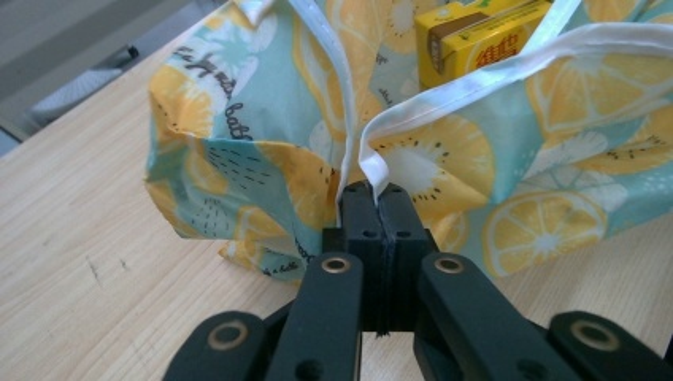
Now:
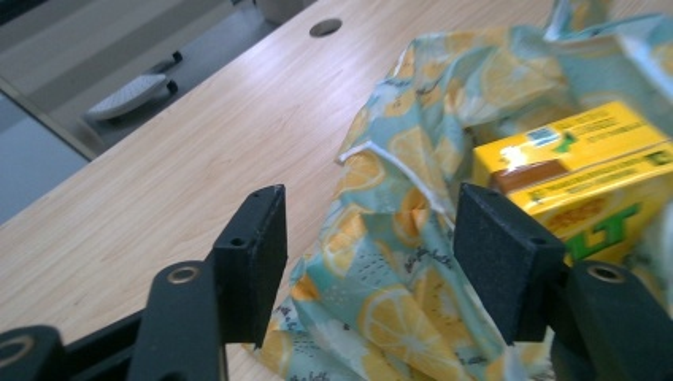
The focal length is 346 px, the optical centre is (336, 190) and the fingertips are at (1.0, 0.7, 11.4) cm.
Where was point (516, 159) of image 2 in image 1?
[449, 16]
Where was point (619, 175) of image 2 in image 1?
[526, 14]
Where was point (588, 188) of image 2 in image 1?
[504, 24]
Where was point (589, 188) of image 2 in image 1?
[505, 24]
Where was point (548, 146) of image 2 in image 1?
[474, 4]
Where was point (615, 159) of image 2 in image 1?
[522, 5]
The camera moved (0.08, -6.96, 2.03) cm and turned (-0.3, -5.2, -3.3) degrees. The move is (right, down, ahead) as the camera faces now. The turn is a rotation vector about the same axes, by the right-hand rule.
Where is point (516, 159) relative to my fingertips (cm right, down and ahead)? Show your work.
In image 1: (449, 16)
Lens distortion: small
Without the rotation = (449, 16) rotated by (0.3, 5.2, 3.3) degrees = (496, 15)
Parallax in y = 15 - 159 = -144 px
Pixels from centre = 15 - 190 = -175 px
Depth = (focal length · move down - pixels from centre · move ahead) / parallax = (346 · (-6.96) - (-175) · 2.03) / (-144) = (-2408.16 - (-355.25)) / (-144) = -2052.91 / (-144) = 14.3 cm
Right of the camera = (x - centre x) · depth / focal length = (516 - 336) · 14.3 / 346 = 7.4 cm
Down from the camera = (y - centre y) · depth / focal length = (159 - 190) · 14.3 / 346 = -1.3 cm
Offset = (right, down, depth) - fingertips = (7.4, -1.3, 14.3) - (1.0, 0.7, 11.4) = (6.4, -2.0, 2.9) cm
Between the fingers? no
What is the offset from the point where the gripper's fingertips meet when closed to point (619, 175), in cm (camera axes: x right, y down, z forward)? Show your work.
In image 1: (526, 14)
Lens distortion: small
Without the rotation = (526, 14) rotated by (0.3, 5.2, 3.3) degrees = (580, 14)
Parallax in y = 14 - 175 = -161 px
Pixels from centre = 14 - 190 = -176 px
Depth = (focal length · move down - pixels from centre · move ahead) / parallax = (346 · (-6.96) - (-176) · 2.03) / (-161) = (-2408.16 - (-357.28)) / (-161) = -2050.88 / (-161) = 12.7 cm
Right of the camera = (x - centre x) · depth / focal length = (619 - 336) · 12.7 / 346 = 10.4 cm
Down from the camera = (y - centre y) · depth / focal length = (175 - 190) · 12.7 / 346 = -0.6 cm
Offset = (right, down, depth) - fingertips = (10.4, -0.6, 12.7) - (1.0, 0.7, 11.4) = (9.4, -1.3, 1.3) cm
Between the fingers? no
